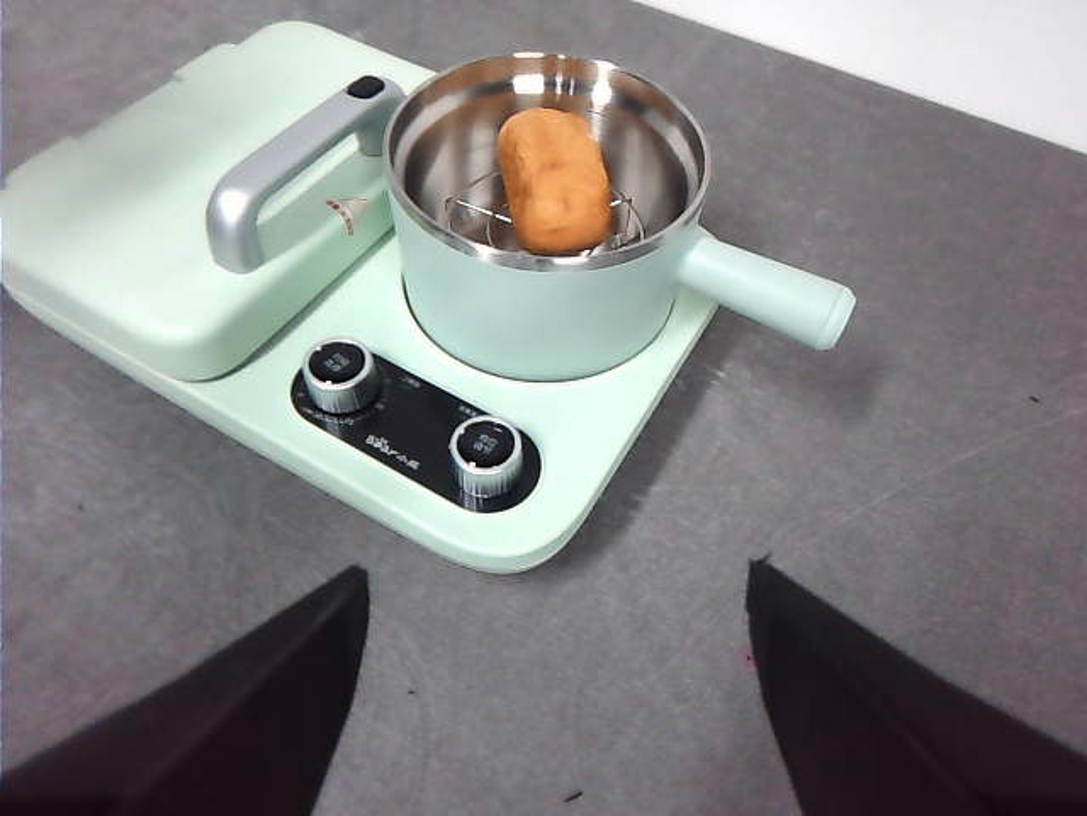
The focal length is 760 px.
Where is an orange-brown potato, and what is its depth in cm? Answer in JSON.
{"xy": [554, 179], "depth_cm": 36.1}
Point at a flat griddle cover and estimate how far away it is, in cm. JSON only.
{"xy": [155, 237], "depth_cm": 38.7}
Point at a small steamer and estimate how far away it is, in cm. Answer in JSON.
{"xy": [535, 288], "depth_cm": 33.6}
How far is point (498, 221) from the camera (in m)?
0.409
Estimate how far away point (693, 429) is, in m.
0.448
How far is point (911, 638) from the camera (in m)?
0.383
